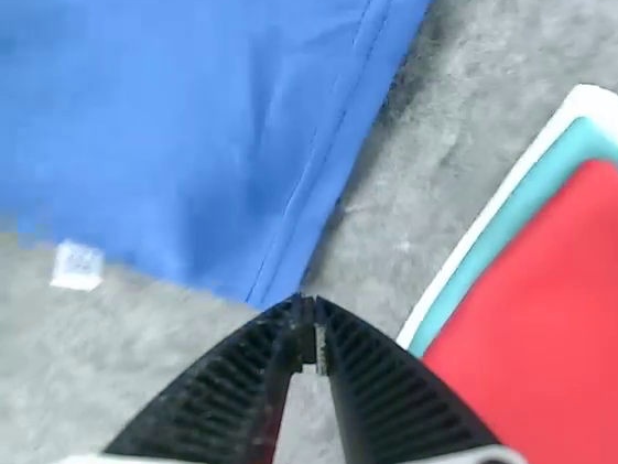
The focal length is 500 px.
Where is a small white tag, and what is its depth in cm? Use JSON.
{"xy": [76, 265], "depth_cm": 20.4}
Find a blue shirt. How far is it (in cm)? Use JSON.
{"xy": [188, 118], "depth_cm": 18.4}
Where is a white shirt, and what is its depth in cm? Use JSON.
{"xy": [595, 101], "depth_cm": 17.6}
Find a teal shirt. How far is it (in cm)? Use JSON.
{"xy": [496, 239], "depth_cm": 17.7}
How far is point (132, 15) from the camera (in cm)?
17.4
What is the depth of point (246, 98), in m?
0.182
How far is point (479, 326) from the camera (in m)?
0.173
